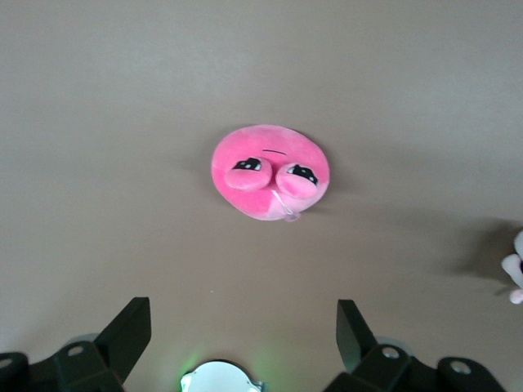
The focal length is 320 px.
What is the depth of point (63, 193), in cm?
64.3
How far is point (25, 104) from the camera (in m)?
0.602
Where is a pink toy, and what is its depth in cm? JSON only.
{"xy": [270, 171], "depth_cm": 41.6}
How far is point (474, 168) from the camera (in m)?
0.550
